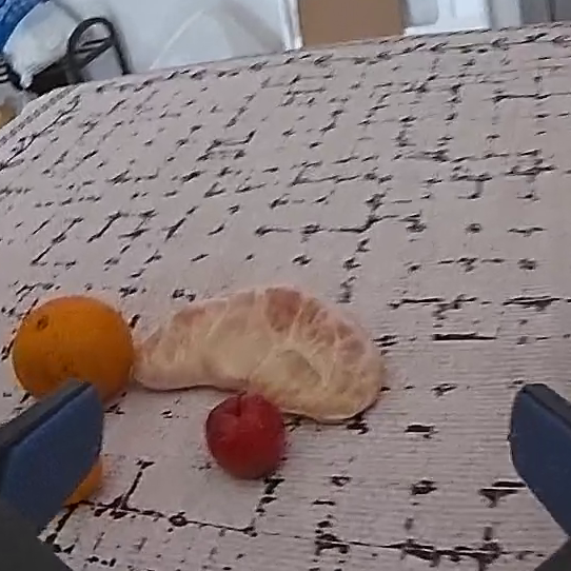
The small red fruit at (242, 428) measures 2 centimeters across.
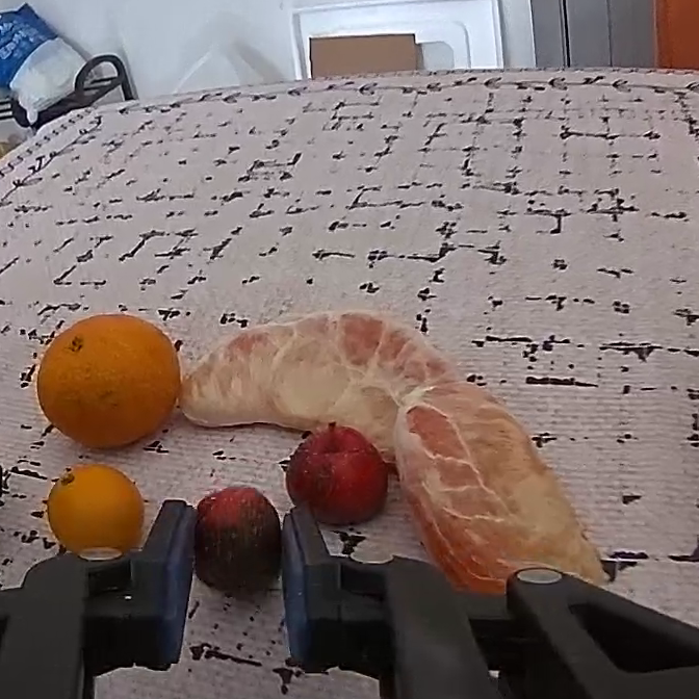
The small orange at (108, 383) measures 4 centimeters across.
